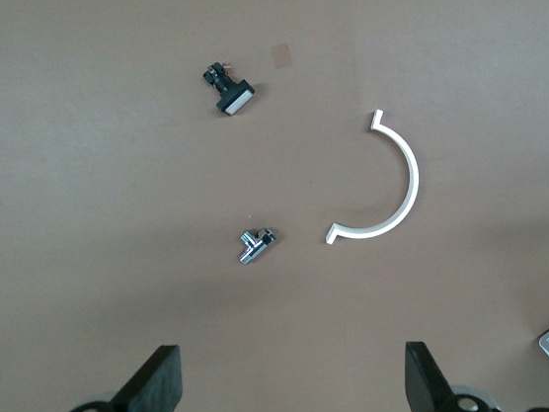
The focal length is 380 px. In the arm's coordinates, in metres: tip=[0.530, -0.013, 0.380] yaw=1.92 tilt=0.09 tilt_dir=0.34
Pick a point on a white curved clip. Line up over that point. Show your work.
White curved clip: at (339, 230)
Going straight down, the gripper lands at: (312, 203)
Offset right in the picture ≈ 0.037 m
Offset up in the picture ≈ -0.037 m
Picture right, in the arm's axes = (cos(yaw), sin(yaw)) = (cos(1.92), sin(1.92)) = (-0.342, 0.940)
Picture up, in the arm's axes = (-sin(yaw), cos(yaw)) = (-0.940, -0.342)
Move = offset right × picture right + offset up × picture up = 0.037 × (-0.342, 0.940) + (-0.037) × (-0.940, -0.342) = (0.022, 0.047) m
Goal = tip + move = (0.530, -0.013) + (0.022, 0.047) = (0.552, 0.034) m
Distance to move = √(0.022² + 0.047²) = 0.052 m
Already lined up (within 0.02 m)? 0.052 ≥ 0.02, so no
